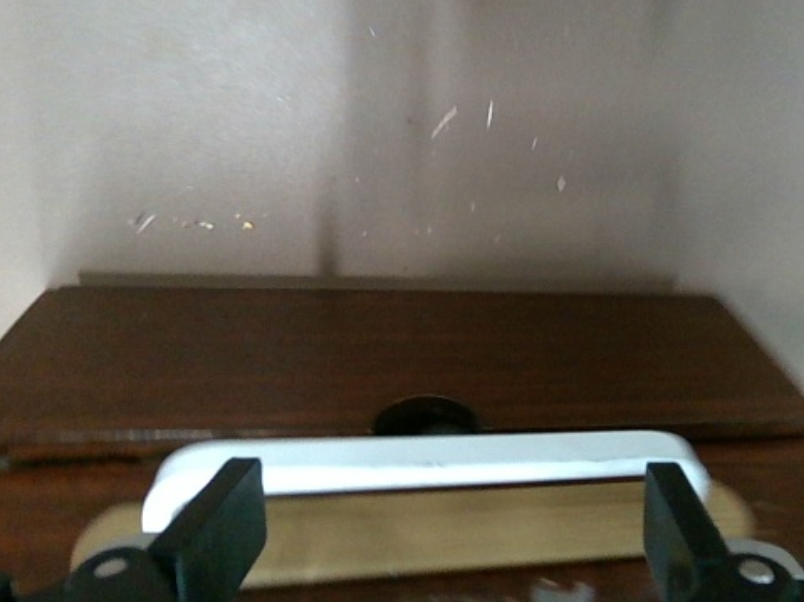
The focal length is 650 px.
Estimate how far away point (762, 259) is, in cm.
36.3
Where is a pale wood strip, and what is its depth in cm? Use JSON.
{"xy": [438, 537], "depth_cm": 19.6}
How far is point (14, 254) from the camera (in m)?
0.30
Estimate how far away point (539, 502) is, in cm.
20.6
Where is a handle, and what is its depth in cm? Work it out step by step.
Location: (438, 458)
Edges: (151, 488), (695, 455)
Span in pixels = √((695 - 151)² + (488 - 455)²) = 545 px
Real span ≈ 16.0 cm
Distance = focal length × real span / span in pixels = 650 × 16.0 / 545 = 19.1 cm
